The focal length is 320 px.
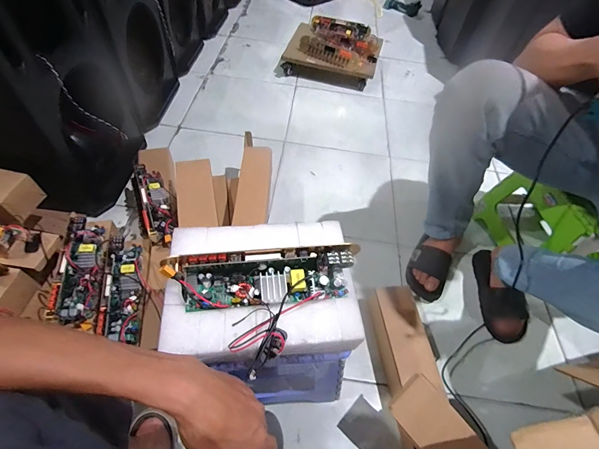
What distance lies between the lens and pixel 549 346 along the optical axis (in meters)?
0.790

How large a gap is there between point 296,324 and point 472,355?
56.5 centimetres

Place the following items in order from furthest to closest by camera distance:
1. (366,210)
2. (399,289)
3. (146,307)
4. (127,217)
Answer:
(366,210) > (127,217) > (399,289) > (146,307)

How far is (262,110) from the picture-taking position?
1310mm

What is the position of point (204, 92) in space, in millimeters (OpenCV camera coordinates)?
(-386, -538, 1304)

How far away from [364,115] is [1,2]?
112.1 centimetres

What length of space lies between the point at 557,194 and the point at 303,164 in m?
0.697

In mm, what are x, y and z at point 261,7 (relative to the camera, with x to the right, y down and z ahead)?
(-222, -1255, 1863)

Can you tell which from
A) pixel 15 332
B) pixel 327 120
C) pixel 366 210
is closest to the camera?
pixel 15 332

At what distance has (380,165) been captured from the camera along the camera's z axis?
114.1 cm

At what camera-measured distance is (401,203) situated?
1.047 m

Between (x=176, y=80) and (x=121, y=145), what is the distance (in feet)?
1.548

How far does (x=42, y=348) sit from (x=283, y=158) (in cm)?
91.9

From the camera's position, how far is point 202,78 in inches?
53.35

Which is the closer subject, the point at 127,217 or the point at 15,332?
the point at 15,332

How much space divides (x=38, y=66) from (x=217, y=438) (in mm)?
837

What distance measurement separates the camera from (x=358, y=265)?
2.967 feet

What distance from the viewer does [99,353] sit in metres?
0.258

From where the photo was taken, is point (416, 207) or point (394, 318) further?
point (416, 207)

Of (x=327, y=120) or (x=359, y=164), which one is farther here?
(x=327, y=120)

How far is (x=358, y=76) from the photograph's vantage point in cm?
136.9

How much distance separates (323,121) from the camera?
1.307 meters

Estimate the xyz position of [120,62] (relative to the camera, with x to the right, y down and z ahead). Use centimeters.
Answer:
(-52.8, -47.9, 94.1)
